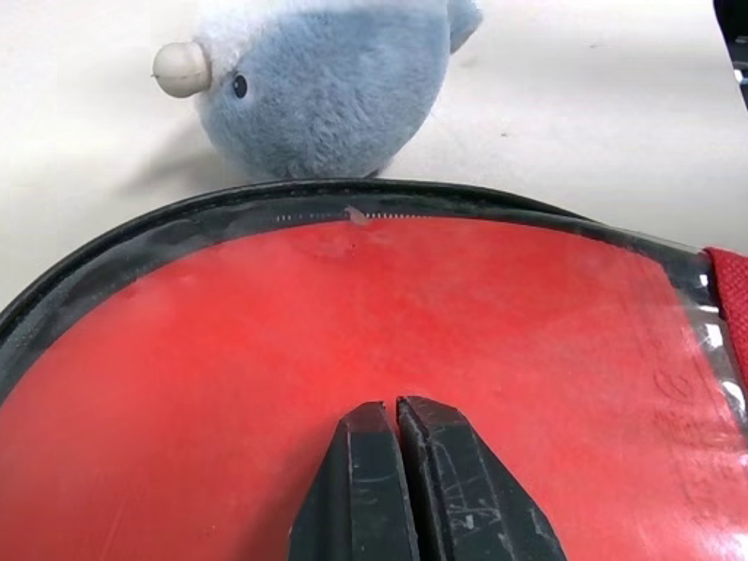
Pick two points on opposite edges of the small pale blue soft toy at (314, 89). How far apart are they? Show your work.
True size ≈ 8.0 cm
Edge pixels: (164, 89), (439, 89)
Apparent size = 439 − 164 = 275 px
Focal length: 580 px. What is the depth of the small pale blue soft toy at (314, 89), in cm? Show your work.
Distance = focal length × true size / apparent size = 580 × 8.0 / 275 = 16.9 cm
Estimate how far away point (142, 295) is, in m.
0.129
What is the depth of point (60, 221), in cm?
17.8
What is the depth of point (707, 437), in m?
0.110
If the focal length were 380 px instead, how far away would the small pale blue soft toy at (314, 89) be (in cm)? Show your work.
Distance = focal length × true size / apparent size = 380 × 8.0 / 275 = 11.1 cm
